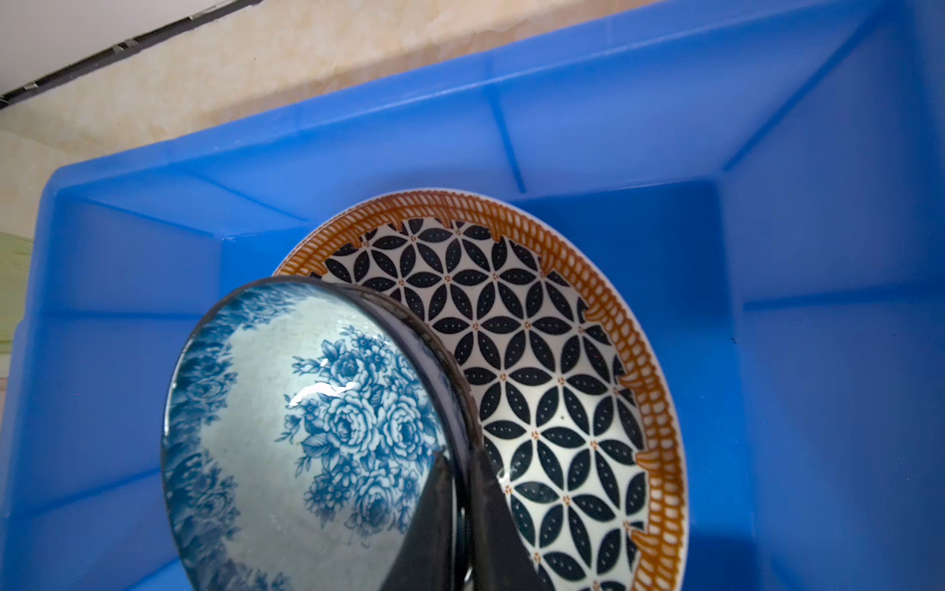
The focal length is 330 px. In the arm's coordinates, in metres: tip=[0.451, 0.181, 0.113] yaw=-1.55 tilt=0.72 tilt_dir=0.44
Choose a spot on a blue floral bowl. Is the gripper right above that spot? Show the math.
Blue floral bowl: pixel (320, 399)
Spot straight below the gripper: (502, 421)
Offset right in the picture ~ -0.076 m
Offset up in the picture ~ 0.012 m
Picture right, in the arm's axes = (cos(yaw), sin(yaw)) = (cos(-1.55), sin(-1.55)) = (0.021, -1.000)
Picture up, in the arm's axes = (-sin(yaw), cos(yaw)) = (1.000, 0.021)
Move = offset right * picture right + offset up * picture up = -0.076 * (0.021, -1.000) + 0.012 * (1.000, 0.021) = (0.010, 0.076) m
Target = tip + move = (0.451, 0.181) + (0.010, 0.076) = (0.461, 0.257) m
Distance to move = sqrt(0.010**2 + 0.076**2) = 0.077 m
Lined up (within 0.02 m)? 0.077 >= 0.02, so no
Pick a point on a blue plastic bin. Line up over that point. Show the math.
Blue plastic bin: pixel (720, 138)
Spot straight below the gripper: (502, 421)
Offset right in the picture ~ 0.094 m
Offset up in the picture ~ 0.108 m
Picture right, in the arm's axes = (cos(yaw), sin(yaw)) = (cos(-1.55), sin(-1.55)) = (0.021, -1.000)
Picture up, in the arm's axes = (-sin(yaw), cos(yaw)) = (1.000, 0.021)
Move = offset right * picture right + offset up * picture up = 0.094 * (0.021, -1.000) + 0.108 * (1.000, 0.021) = (0.110, -0.092) m
Target = tip + move = (0.451, 0.181) + (0.110, -0.092) = (0.561, 0.089) m
Distance to move = sqrt(0.110**2 + (-0.092)**2) = 0.143 m
Lined up to begin with (within 0.02 m)? 0.143 >= 0.02, so no
